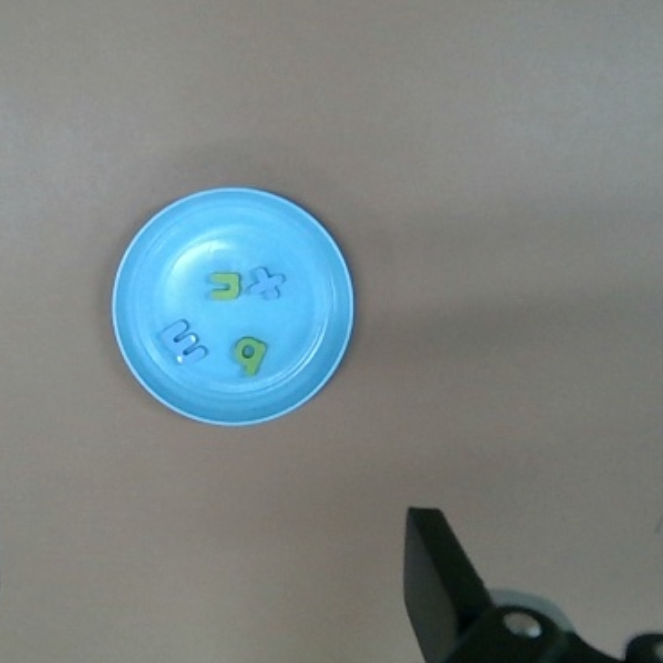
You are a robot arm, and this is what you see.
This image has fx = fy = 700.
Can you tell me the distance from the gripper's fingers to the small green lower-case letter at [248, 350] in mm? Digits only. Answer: 436
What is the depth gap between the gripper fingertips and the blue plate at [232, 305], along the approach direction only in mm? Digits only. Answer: 435
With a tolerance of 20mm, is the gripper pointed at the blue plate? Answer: Yes
